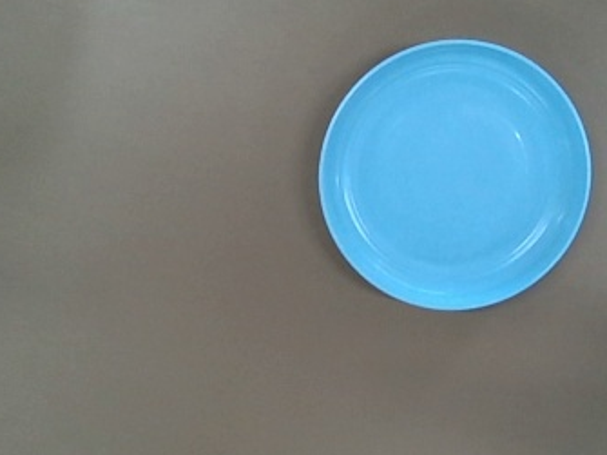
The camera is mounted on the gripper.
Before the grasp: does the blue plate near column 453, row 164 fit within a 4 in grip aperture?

nope

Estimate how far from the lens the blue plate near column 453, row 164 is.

53.1 cm

